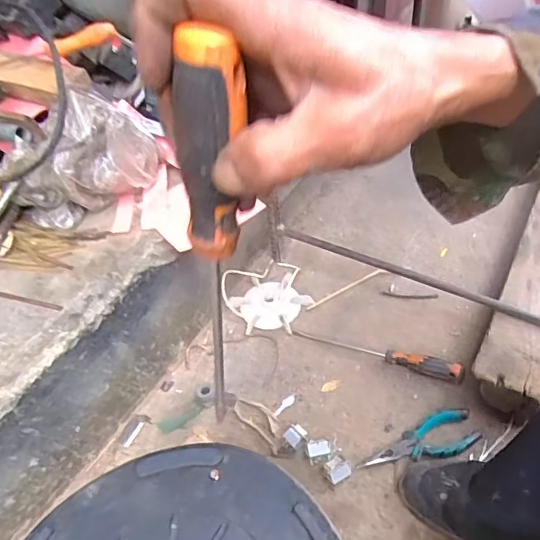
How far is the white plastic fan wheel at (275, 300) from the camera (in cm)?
78.4
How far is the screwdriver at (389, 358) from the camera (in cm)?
71.5
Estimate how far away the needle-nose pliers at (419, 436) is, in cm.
63.2
